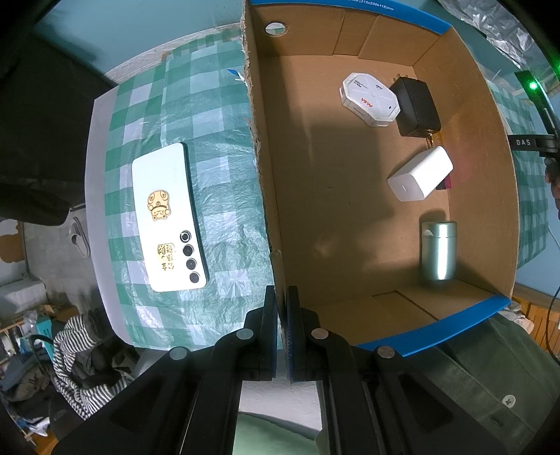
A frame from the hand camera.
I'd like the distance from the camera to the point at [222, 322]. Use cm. 22 cm
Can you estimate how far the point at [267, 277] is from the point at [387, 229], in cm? 14 cm
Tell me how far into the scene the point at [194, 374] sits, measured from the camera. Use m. 0.06 m
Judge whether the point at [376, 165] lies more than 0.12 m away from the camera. yes
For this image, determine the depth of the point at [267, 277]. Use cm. 22 cm
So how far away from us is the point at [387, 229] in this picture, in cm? 21 cm
